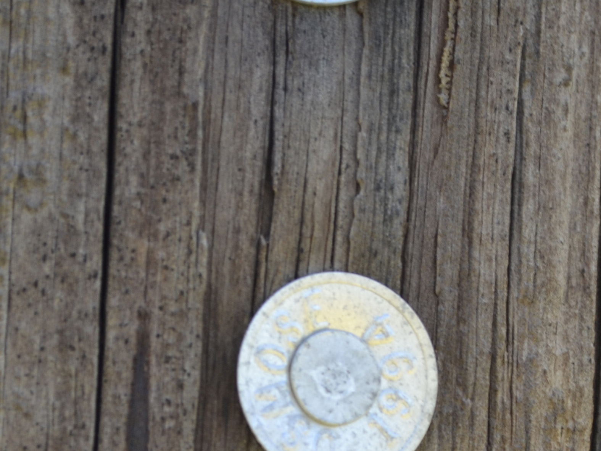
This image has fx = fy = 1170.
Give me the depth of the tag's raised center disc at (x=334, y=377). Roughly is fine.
Estimated at 6in.
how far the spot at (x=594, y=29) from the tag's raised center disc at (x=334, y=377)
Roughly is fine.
It's about 3in.
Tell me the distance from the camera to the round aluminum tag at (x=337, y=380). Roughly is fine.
I'd say 6in.
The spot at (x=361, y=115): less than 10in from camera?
Yep.
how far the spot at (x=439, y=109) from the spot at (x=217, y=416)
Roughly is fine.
About 2in, straight-line.
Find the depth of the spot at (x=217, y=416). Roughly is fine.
It's 6in away.
